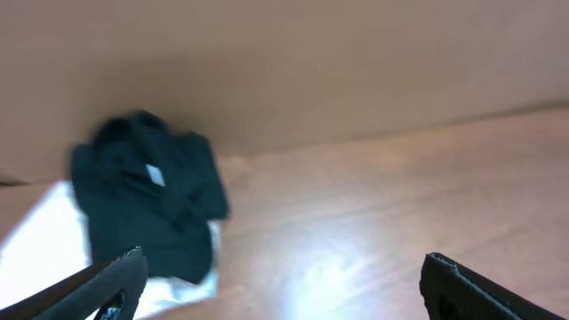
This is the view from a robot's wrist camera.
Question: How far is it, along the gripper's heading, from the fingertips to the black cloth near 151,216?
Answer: I'd say 9.2 in.

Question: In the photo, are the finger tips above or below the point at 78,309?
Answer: The finger tips appear above the point at 78,309 in the photo.

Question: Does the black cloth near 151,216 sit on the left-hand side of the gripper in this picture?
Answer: Yep

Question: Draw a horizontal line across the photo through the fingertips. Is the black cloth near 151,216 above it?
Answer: Yep.

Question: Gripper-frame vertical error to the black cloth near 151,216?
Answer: Move the gripper 6.3 in down.

